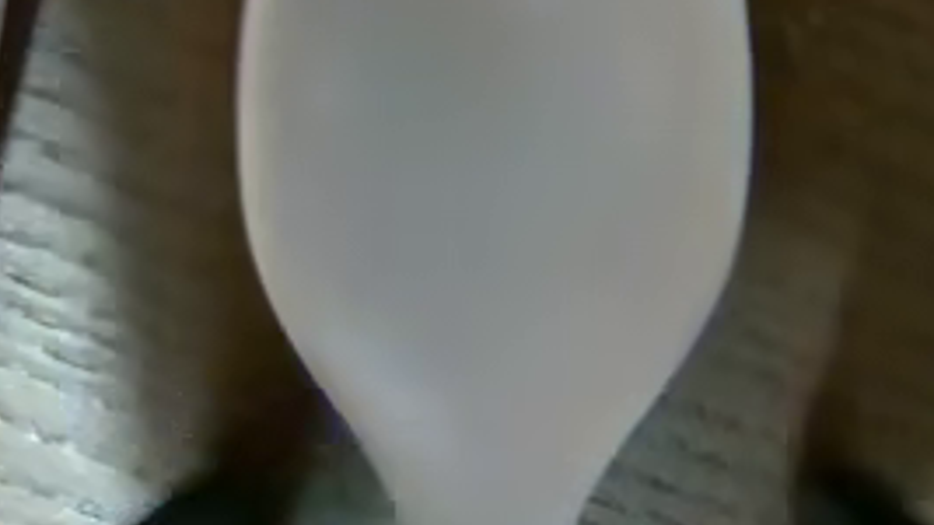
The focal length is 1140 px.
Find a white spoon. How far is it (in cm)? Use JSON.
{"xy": [494, 12], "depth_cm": 6.6}
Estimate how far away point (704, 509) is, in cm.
9.6
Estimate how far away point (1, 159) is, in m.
0.083
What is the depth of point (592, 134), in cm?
7.0
